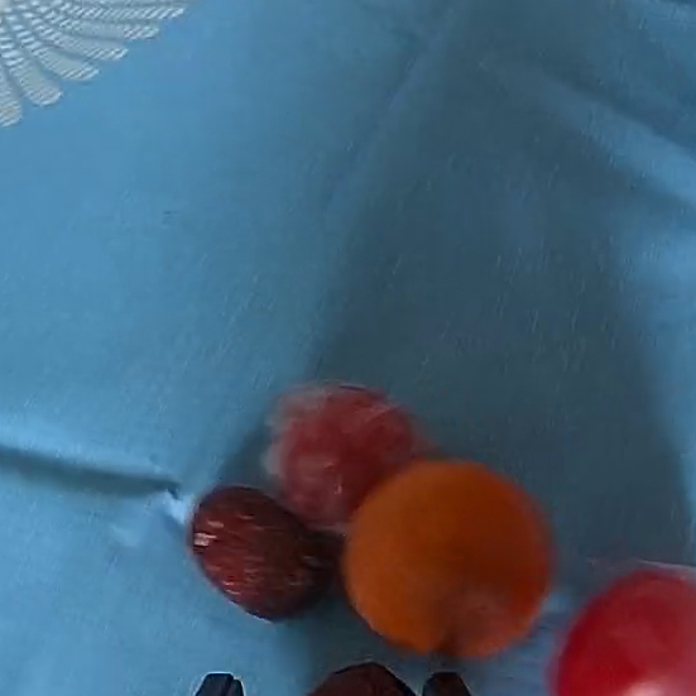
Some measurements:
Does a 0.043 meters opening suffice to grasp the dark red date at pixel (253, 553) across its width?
Yes
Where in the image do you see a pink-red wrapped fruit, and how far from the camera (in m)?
(337, 451), 0.17 meters
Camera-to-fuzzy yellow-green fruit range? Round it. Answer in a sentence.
I can't answer that: there isn't a fuzzy yellow-green fruit in the photo.
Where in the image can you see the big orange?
(446, 560)
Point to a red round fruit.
(644, 656)
